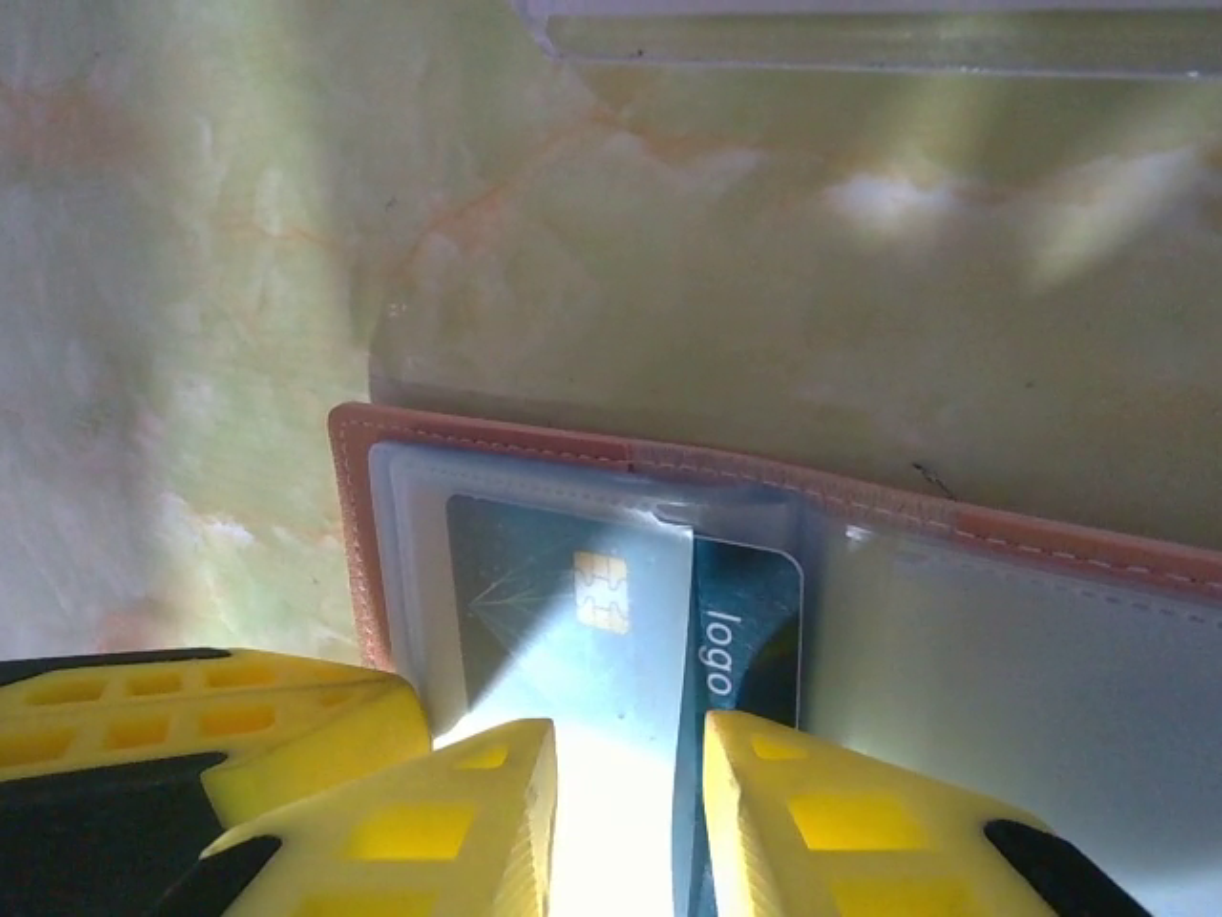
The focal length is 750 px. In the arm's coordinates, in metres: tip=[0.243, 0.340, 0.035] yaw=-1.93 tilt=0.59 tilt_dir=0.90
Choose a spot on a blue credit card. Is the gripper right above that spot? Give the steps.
Blue credit card: at (556, 575)
Spot straight below the gripper: (663, 716)
Gap right in the image ≈ -0.016 m
Gap up in the image ≈ 0.017 m
Image right, in the arm's axes = (cos(yaw), sin(yaw)) = (cos(-1.93), sin(-1.93)) = (-0.352, -0.936)
Image up, in the arm's axes = (-sin(yaw), cos(yaw)) = (0.936, -0.352)
Move = gap right × image right + gap up × image up = -0.016 × (-0.352, -0.936) + 0.017 × (0.936, -0.352) = (0.022, 0.009) m
New position = tip + move = (0.243, 0.340) + (0.022, 0.009) = (0.265, 0.349) m
Distance to move = √(0.022² + 0.009²) = 0.024 m
Lined up (within 0.02 m)? 0.024 ≥ 0.02, so no
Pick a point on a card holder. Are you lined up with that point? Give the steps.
Card holder: at (358, 501)
Spot straight below the gripper: (663, 716)
Gap right in the image ≈ -0.066 m
Gap up in the image ≈ 0.018 m
Image right, in the arm's axes = (cos(yaw), sin(yaw)) = (cos(-1.93), sin(-1.93)) = (-0.352, -0.936)
Image up, in the arm's axes = (-sin(yaw), cos(yaw)) = (0.936, -0.352)
Move = gap right × image right + gap up × image up = -0.066 × (-0.352, -0.936) + 0.018 × (0.936, -0.352) = (0.040, 0.055) m
New position = tip + move = (0.243, 0.340) + (0.040, 0.055) = (0.283, 0.395) m
Distance to move = √(0.040² + 0.055²) = 0.068 m
Lined up (within 0.02 m)? 0.068 ≥ 0.02, so no
